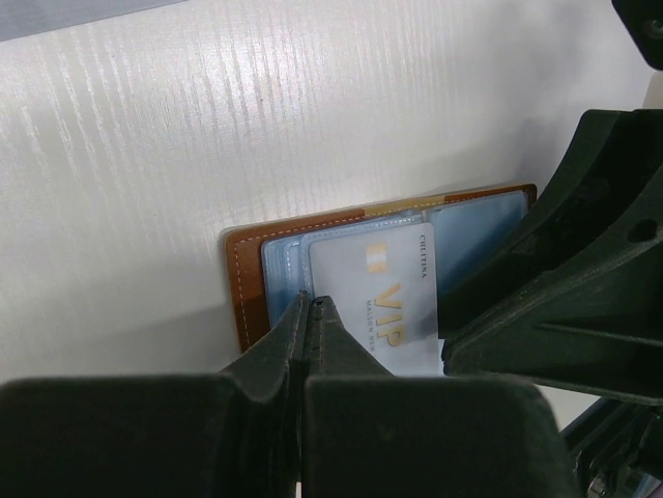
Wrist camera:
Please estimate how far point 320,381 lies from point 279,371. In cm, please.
4.8 centimeters
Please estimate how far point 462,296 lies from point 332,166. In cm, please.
8.0 centimeters
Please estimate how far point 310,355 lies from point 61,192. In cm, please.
8.4 centimeters
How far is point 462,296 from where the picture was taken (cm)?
17.8 centimeters
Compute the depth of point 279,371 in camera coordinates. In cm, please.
7.9 centimeters
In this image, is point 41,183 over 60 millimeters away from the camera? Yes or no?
yes
